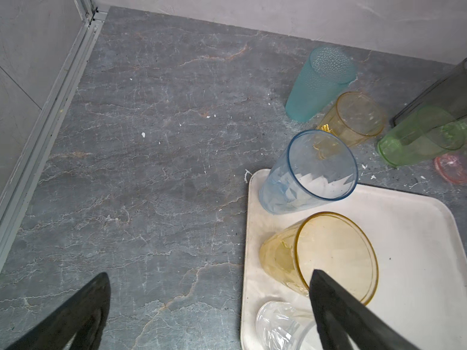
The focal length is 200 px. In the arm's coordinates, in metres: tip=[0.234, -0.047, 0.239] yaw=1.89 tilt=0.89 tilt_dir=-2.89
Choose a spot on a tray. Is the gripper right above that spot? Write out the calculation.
Tray: at (426, 287)
Going straight down, the gripper lands at: (195, 274)
Offset right in the image ≈ 0.376 m
Offset up in the image ≈ -0.022 m
Image right, in the arm's axes = (cos(yaw), sin(yaw)) = (cos(1.89), sin(1.89)) = (-0.314, 0.949)
Image up, in the arm's axes = (-sin(yaw), cos(yaw)) = (-0.949, -0.314)
Move = offset right × image right + offset up × image up = 0.376 × (-0.314, 0.949) + (-0.022) × (-0.949, -0.314) = (-0.097, 0.364) m
Target = tip + move = (0.234, -0.047) + (-0.097, 0.364) = (0.137, 0.317) m
Distance to move = √((-0.097)² + 0.364²) = 0.377 m
Lined up (within 0.02 m)? 0.377 ≥ 0.02, so no
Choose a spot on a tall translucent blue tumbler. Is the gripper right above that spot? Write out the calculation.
Tall translucent blue tumbler: at (328, 72)
Going straight down, the gripper lands at: (195, 274)
Offset right in the image ≈ 0.208 m
Offset up in the image ≈ 0.279 m
Image right, in the arm's axes = (cos(yaw), sin(yaw)) = (cos(1.89), sin(1.89)) = (-0.314, 0.949)
Image up, in the arm's axes = (-sin(yaw), cos(yaw)) = (-0.949, -0.314)
Move = offset right × image right + offset up × image up = 0.208 × (-0.314, 0.949) + 0.279 × (-0.949, -0.314) = (-0.330, 0.110) m
Target = tip + move = (0.234, -0.047) + (-0.330, 0.110) = (-0.096, 0.063) m
Distance to move = √((-0.330)² + 0.110²) = 0.348 m
Lined up (within 0.02 m)? 0.348 ≥ 0.02, so no
